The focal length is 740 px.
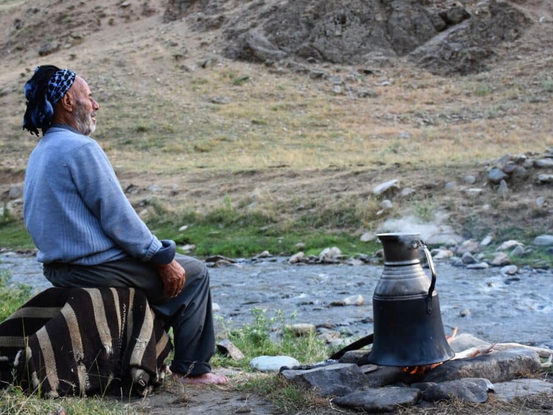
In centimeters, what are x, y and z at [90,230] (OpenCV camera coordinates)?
(-91, 11, 364)

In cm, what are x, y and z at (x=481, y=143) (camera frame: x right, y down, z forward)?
(528, -165, 1918)

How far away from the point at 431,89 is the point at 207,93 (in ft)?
28.4

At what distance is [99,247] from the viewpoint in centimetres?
363

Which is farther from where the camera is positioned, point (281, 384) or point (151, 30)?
point (151, 30)

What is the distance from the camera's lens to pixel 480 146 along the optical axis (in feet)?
60.0

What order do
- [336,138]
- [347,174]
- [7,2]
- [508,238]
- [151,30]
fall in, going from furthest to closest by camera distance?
1. [7,2]
2. [151,30]
3. [336,138]
4. [347,174]
5. [508,238]

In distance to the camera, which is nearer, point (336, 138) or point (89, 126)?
point (89, 126)

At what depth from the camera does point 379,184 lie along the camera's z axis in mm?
13197

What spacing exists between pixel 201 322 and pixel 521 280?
5.94 meters

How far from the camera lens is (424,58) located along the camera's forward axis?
3128 cm

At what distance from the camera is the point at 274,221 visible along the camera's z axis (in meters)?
13.2

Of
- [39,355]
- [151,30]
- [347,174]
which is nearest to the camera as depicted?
[39,355]

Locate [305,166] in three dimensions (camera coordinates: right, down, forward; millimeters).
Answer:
(620, -890, 16129)

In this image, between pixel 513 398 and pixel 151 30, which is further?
pixel 151 30

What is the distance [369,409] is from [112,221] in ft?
4.87

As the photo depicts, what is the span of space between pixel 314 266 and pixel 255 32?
23.4 metres

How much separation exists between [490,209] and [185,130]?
44.6 feet

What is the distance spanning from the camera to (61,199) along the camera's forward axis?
11.9 feet

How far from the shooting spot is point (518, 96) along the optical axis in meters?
25.3

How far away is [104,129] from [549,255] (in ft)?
55.2

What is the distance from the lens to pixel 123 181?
687 inches

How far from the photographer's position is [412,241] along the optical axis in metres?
3.83
